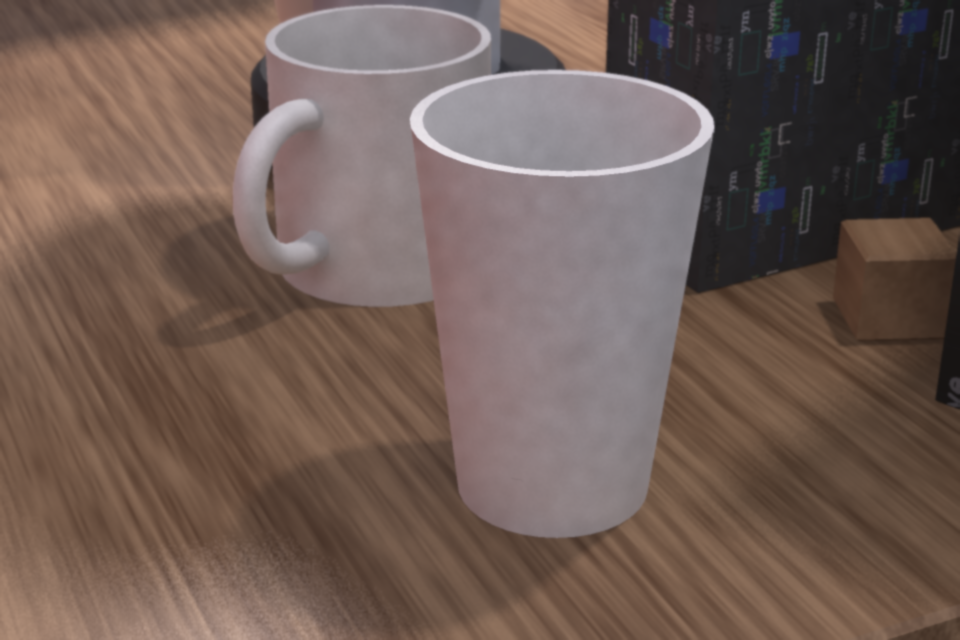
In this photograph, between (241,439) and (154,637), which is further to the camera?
(241,439)

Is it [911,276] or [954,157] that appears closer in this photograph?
[911,276]

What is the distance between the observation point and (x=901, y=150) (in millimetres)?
571

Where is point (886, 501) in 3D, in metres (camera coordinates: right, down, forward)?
(0.109, 0.049, 0.442)

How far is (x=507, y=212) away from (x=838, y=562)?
12.7 cm

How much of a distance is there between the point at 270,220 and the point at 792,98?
19.5 centimetres

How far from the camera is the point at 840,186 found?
22.22 inches

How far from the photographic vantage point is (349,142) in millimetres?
519

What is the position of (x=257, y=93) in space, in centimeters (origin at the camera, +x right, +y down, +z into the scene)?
(-8.6, -8.8, 63.9)

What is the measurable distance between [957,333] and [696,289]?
0.334ft

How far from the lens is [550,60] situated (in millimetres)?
663

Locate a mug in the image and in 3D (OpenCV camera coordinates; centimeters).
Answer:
(350, 148), at (-4.1, -5.4, 52.0)

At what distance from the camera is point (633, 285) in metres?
0.390

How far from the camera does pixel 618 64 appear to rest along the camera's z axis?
56.5 cm

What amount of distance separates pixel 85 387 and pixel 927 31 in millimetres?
299

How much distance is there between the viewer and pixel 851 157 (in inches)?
22.10

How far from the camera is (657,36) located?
0.540 m

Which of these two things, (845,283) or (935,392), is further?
(845,283)
